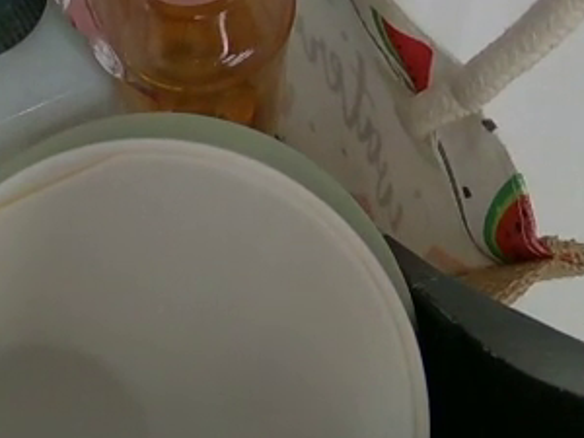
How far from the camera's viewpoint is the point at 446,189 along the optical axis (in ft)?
0.69

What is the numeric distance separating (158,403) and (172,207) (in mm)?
20

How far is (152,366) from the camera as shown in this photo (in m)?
0.08

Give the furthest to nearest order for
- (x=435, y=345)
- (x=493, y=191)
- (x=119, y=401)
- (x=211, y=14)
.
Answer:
1. (x=493, y=191)
2. (x=211, y=14)
3. (x=435, y=345)
4. (x=119, y=401)

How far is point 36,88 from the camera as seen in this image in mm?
175

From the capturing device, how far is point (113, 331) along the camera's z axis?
78 millimetres

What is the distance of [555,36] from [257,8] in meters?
0.06

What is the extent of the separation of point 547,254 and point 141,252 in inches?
5.15

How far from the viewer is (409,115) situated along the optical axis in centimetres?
20.9

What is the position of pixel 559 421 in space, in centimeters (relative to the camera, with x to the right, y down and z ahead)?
(2.2, 1.7, 7.0)

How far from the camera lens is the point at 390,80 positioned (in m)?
0.21

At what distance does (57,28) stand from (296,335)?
12.6 cm

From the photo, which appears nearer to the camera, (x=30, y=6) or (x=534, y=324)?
(x=534, y=324)

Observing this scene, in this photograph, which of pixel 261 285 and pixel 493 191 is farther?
pixel 493 191

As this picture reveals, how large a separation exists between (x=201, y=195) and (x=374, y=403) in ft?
0.09

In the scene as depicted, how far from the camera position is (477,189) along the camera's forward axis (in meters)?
0.20

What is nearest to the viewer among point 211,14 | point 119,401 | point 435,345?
point 119,401

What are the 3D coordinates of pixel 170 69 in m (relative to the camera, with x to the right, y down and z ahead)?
(-0.028, -0.035, 0.174)

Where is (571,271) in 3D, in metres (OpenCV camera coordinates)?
(0.063, 0.011, 0.188)

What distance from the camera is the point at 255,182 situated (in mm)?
80

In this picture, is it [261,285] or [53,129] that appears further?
[53,129]

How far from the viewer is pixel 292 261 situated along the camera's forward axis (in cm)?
8.0
